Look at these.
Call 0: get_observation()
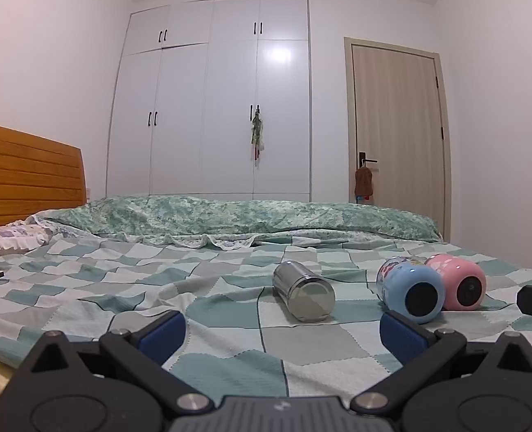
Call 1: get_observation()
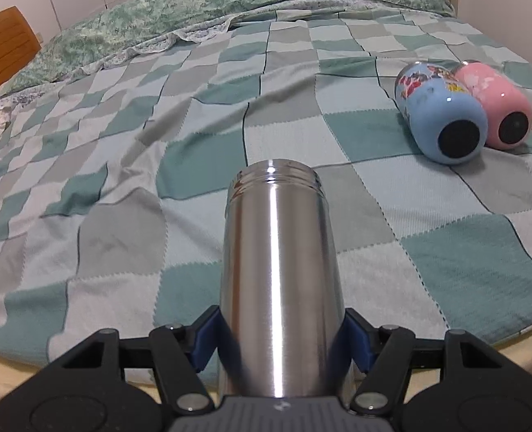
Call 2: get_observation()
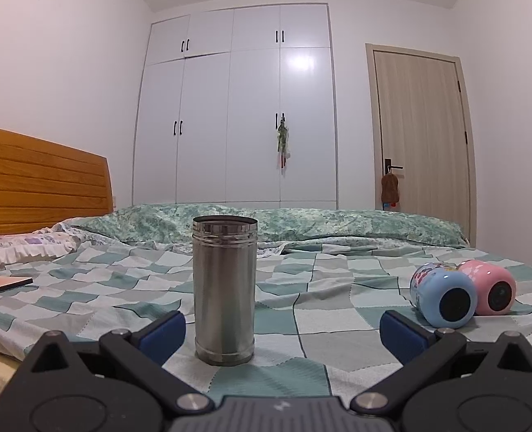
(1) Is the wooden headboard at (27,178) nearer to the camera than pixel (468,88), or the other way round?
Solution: wooden headboard at (27,178)
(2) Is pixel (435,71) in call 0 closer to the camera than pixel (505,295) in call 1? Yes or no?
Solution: No
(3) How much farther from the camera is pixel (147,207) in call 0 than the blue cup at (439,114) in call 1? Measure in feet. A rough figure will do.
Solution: 3
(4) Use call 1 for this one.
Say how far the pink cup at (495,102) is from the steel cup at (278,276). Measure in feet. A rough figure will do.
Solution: 1
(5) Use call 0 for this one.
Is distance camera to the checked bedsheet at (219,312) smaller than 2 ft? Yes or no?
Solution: Yes
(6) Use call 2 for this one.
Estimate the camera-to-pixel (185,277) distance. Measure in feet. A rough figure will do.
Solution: 2
